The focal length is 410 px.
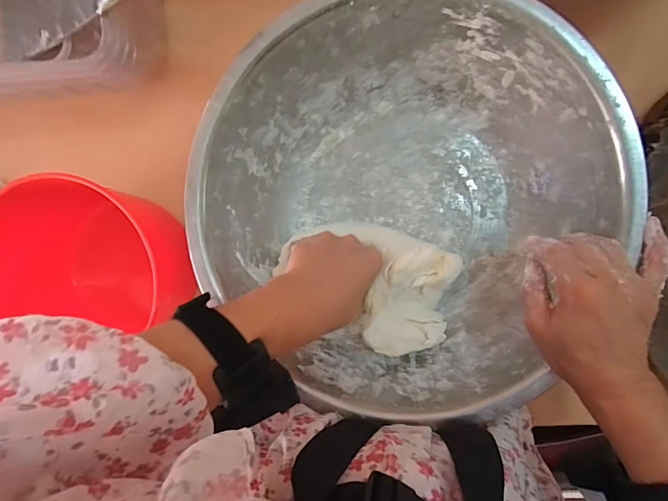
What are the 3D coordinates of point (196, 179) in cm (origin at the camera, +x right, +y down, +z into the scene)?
(-10.9, -5.7, 34.3)

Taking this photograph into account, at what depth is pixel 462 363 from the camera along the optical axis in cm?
36.7

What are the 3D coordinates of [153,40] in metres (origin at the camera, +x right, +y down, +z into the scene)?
(-0.173, -0.203, 0.424)

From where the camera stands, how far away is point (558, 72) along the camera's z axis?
11.55 inches

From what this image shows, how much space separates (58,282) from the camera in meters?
0.456

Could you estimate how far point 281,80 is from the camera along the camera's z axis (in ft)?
1.172

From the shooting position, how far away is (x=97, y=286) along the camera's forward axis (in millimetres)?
486

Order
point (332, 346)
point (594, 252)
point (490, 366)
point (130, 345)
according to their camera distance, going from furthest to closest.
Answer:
point (332, 346) > point (490, 366) > point (594, 252) > point (130, 345)

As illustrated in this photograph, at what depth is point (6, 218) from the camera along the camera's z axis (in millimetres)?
404

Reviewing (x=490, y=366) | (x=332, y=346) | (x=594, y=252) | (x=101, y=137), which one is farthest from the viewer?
(x=101, y=137)

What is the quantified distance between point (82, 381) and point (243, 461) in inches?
3.35

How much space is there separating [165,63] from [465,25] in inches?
11.72

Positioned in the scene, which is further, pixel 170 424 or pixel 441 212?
pixel 441 212

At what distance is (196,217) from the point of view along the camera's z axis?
13.64 inches

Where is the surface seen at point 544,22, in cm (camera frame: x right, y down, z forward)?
(14.7, -15.8, 27.7)

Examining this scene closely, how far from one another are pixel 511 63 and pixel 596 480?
0.327m

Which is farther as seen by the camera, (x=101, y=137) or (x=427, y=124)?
(x=101, y=137)

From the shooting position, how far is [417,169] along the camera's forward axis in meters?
0.403

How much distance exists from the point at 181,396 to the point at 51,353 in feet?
0.196

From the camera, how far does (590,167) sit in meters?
0.310

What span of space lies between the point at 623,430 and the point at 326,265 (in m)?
0.232

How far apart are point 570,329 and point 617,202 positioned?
105mm

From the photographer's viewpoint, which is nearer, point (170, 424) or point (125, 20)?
point (170, 424)
